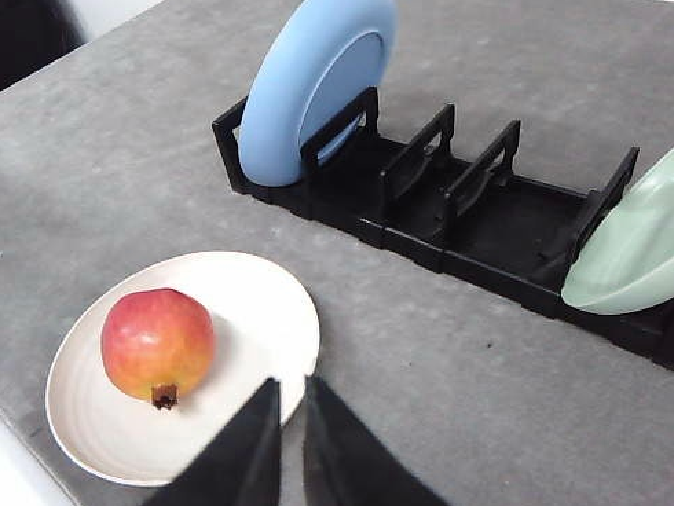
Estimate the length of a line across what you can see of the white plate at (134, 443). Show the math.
Physical span ≈ 19.9 cm
Edge pixels: (52, 429), (309, 297)
Apparent span = √((309 − 52)² + (429 − 297)²) = 289 px
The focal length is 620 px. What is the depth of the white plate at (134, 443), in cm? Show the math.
Distance from the camera = focal length × physical span ÷ apparent span = 620 × 19.9 ÷ 289 = 42.7 cm
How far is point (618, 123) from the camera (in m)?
0.574
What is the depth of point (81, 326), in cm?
48.5
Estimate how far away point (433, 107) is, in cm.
64.9
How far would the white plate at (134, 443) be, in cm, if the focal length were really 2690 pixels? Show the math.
Distance from the camera = focal length × physical span ÷ apparent span = 2690 × 19.9 ÷ 289 = 185.2 cm
